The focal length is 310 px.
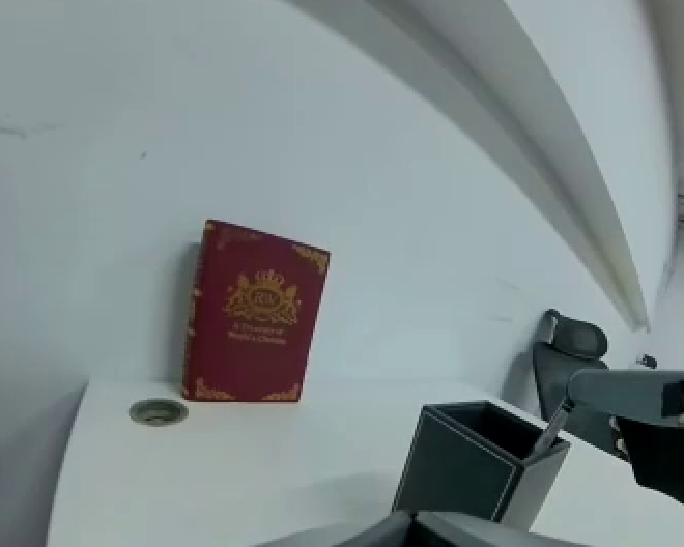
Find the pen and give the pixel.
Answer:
(548, 434)

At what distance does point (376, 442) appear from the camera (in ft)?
1.135

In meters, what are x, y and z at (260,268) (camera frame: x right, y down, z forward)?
(-0.101, -0.008, 0.399)

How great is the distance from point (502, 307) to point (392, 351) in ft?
1.380

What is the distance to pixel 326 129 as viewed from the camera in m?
0.489

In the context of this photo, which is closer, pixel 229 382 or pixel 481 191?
pixel 229 382

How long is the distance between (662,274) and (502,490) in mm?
3751

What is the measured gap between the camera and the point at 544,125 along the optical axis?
0.699 m

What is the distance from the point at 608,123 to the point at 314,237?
3.127 ft

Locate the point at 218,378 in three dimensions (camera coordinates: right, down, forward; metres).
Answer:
(-0.160, 0.125, 0.380)

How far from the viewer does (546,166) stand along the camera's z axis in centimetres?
84.5

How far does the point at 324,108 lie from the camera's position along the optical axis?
0.482 m

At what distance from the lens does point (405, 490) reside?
19.1 cm

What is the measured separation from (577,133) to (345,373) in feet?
2.644

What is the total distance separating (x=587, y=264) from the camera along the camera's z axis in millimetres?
1190

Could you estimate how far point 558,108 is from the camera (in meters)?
0.613

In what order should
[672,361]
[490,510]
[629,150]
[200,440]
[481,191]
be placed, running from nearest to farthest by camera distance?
[490,510], [200,440], [481,191], [629,150], [672,361]

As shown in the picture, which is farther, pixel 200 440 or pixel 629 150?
pixel 629 150
